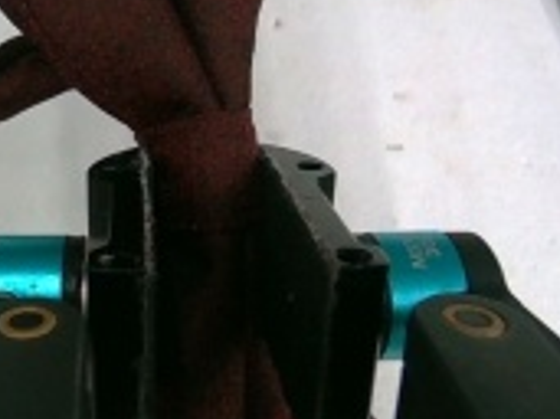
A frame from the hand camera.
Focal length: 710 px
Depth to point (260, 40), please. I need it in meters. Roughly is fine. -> 0.19 m
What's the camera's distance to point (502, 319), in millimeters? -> 77 mm
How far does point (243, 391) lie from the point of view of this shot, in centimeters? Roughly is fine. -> 11 cm
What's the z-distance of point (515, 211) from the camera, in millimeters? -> 204 mm
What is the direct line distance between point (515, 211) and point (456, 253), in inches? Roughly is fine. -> 5 in
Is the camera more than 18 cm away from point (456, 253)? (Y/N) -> N
